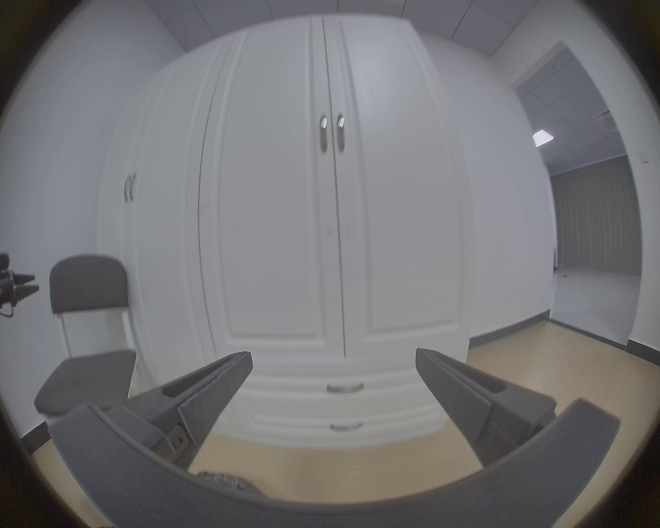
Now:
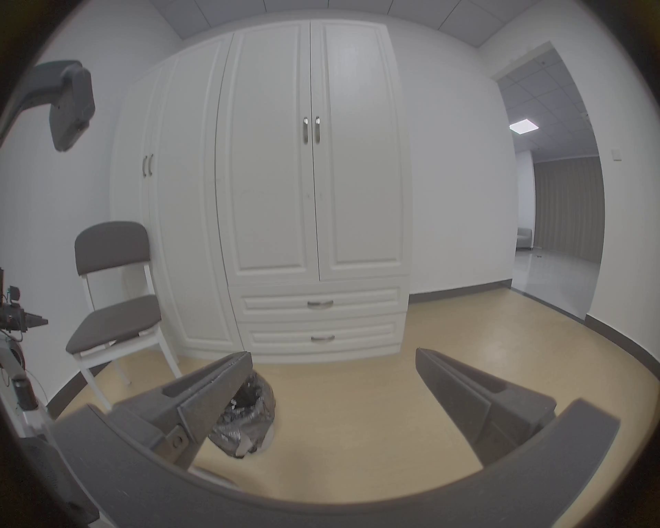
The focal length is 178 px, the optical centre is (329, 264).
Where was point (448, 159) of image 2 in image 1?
[482, 181]
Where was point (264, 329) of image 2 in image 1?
[266, 411]
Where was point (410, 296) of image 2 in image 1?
hidden
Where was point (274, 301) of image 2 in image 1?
[280, 382]
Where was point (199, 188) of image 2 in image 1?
[179, 221]
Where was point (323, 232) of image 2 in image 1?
[352, 288]
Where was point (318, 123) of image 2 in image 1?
[341, 126]
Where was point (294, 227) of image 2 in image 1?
[307, 281]
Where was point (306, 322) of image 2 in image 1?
[325, 408]
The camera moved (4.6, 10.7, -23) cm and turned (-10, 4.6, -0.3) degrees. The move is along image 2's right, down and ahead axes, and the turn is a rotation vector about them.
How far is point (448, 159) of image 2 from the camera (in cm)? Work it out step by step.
Match in image 1: (482, 181)
Lens distortion: too large to triangulate
Estimated depth: about 113.5 cm
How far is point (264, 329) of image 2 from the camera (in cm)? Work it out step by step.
Match in image 1: (266, 411)
Lens distortion: too large to triangulate
Estimated depth: about 76.4 cm
